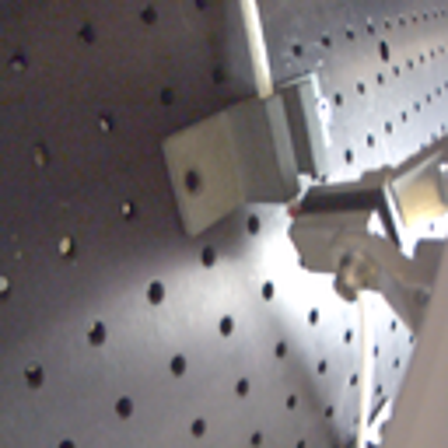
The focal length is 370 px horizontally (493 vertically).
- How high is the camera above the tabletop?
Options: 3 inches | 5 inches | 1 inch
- 5 inches
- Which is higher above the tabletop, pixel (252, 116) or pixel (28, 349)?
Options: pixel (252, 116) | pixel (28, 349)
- pixel (252, 116)
